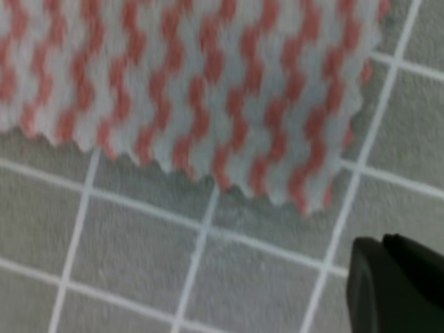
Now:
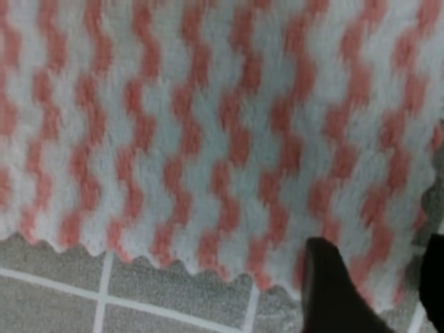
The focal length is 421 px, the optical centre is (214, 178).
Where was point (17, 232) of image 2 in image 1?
[17, 127]
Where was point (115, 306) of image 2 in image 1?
[98, 198]
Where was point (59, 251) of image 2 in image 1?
[54, 143]
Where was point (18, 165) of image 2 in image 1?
[24, 65]
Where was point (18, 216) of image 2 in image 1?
[20, 110]
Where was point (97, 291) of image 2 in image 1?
[83, 184]
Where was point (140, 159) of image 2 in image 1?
[130, 69]
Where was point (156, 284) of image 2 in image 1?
[134, 179]
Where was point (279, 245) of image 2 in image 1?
[238, 151]
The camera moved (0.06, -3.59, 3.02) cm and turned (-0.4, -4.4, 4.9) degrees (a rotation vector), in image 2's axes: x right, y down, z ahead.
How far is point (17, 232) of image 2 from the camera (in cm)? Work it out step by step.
Same point in image 1: (17, 127)
Lens distortion: small
Corrected for the turn = (17, 127) rotated by (0.4, 4.4, -4.9) degrees = (51, 141)
Parallax in y = 141 - 232 = -91 px
Pixels from centre = 141 - 178 = -37 px
Depth = (focal length * move down - pixels from centre * move ahead) / parallax = (421 * (-3.59) - (-37) * 3.02) / (-91) = (-1511.39 - (-111.74)) / (-91) = -1399.65 / (-91) = 15.4 cm
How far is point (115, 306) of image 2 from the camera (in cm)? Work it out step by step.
Same point in image 1: (98, 198)
Lens distortion: small
Corrected for the turn = (98, 198) rotated by (0.4, 4.4, -4.9) degrees = (134, 203)
Parallax in y = 203 - 306 = -103 px
Pixels from centre = 203 - 178 = 25 px
Depth = (focal length * move down - pixels from centre * move ahead) / parallax = (421 * (-3.59) - 25 * 3.02) / (-103) = (-1511.39 - 75.5) / (-103) = -1586.89 / (-103) = 15.4 cm
